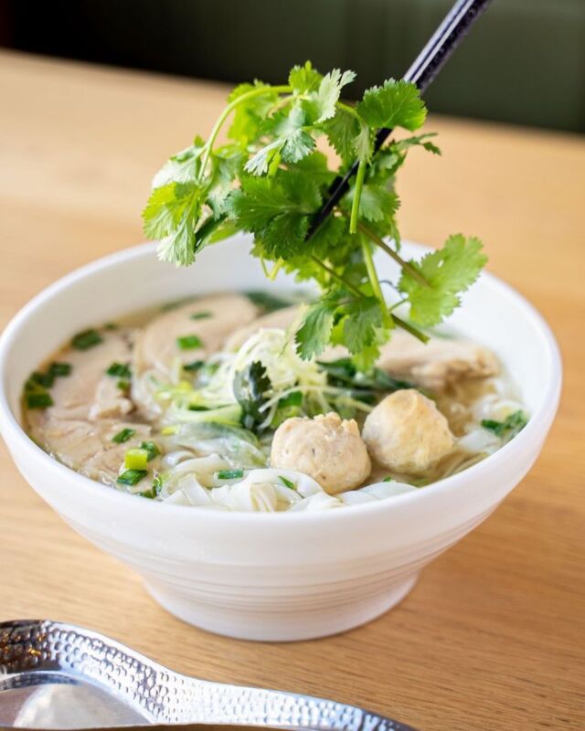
[INFO] distance the bowl foot at [281, 616] to the sliced meat at [89, 412] (cm): 12.6
[INFO] depth to the herb sprig at [293, 198] (cm): 55.0
[INFO] width of the sliced meat at [89, 412] in scene (cm): 5.3
